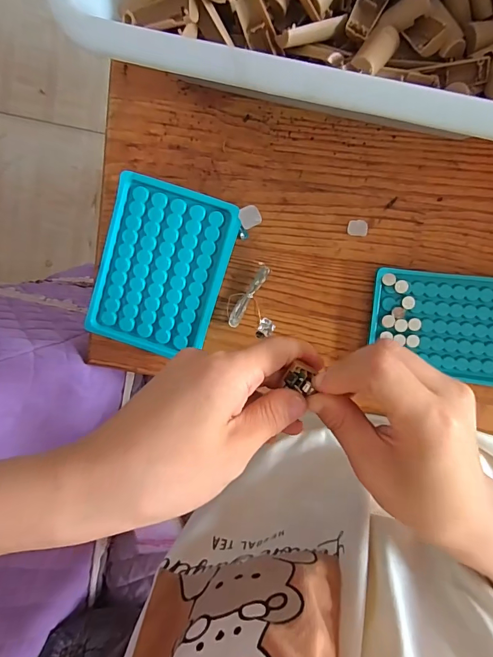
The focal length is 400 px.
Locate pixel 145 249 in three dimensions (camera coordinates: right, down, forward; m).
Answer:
(-0.079, -0.064, 0.322)

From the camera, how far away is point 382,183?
1.092 feet

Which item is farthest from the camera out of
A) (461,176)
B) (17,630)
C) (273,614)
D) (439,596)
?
(17,630)

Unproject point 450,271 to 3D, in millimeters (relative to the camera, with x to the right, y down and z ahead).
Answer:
(182, -51, 340)

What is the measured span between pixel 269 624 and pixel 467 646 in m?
0.10

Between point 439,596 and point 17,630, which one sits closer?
point 439,596

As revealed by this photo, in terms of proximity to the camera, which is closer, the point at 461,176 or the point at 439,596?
the point at 439,596

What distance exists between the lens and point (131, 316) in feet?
1.10

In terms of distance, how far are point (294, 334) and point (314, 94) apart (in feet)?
0.68

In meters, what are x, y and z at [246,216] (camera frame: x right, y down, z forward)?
(0.001, -0.101, 0.352)

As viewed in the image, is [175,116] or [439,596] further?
[175,116]

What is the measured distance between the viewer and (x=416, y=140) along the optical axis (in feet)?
1.06

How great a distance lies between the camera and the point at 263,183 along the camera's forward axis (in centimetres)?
34.9

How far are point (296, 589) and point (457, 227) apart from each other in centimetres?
29.7

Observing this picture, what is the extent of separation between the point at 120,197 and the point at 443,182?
0.27 metres

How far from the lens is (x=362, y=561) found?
0.749 ft

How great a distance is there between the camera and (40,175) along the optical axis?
37.61 inches

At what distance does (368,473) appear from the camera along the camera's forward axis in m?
0.20

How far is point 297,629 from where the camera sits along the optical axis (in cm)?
18.2

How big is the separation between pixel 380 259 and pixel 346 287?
1.52 inches

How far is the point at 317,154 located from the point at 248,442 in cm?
26.1

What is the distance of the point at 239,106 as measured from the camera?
341mm

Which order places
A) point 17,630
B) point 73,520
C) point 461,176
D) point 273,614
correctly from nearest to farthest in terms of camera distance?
point 73,520 → point 273,614 → point 461,176 → point 17,630
